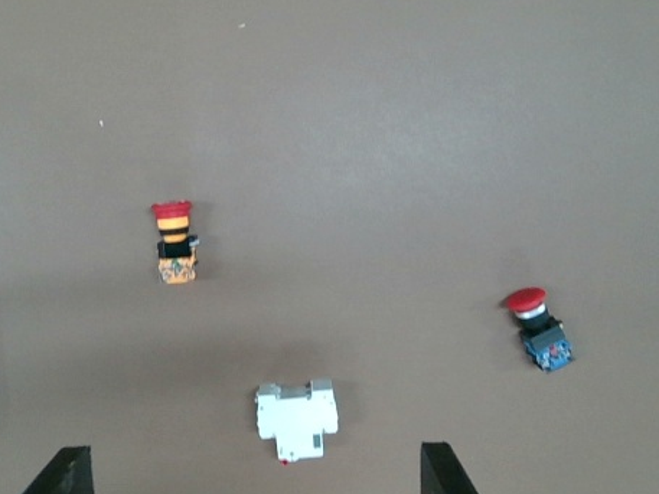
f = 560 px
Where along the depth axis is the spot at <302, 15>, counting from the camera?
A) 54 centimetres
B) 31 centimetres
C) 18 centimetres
A
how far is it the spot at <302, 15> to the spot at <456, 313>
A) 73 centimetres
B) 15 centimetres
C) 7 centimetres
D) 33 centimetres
D
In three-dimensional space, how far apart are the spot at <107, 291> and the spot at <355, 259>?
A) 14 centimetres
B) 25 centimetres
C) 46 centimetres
B
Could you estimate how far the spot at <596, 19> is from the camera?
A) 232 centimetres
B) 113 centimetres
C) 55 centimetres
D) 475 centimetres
C
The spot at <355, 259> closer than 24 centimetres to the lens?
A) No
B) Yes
A
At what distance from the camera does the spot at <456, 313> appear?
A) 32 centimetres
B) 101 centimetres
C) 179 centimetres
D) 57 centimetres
D
